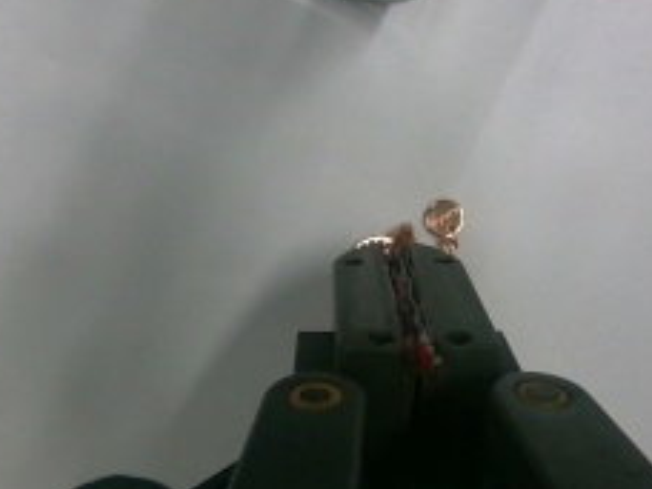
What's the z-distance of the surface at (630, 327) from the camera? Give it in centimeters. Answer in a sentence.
The surface at (630, 327) sits 11.6 cm from the camera.
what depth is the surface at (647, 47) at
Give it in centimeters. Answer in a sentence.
The distance between the lens and the surface at (647, 47) is 11.5 cm.
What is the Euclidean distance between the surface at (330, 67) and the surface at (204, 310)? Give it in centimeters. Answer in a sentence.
Taking depth into account, the surface at (330, 67) and the surface at (204, 310) are 5.1 cm apart.
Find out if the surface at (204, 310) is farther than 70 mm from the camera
Yes
